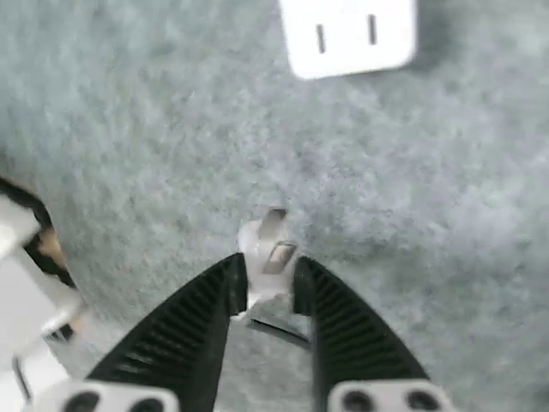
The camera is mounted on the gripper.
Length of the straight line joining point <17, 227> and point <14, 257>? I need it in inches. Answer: 0.6
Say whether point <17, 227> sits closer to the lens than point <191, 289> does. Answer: no
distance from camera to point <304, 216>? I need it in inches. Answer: 5.9
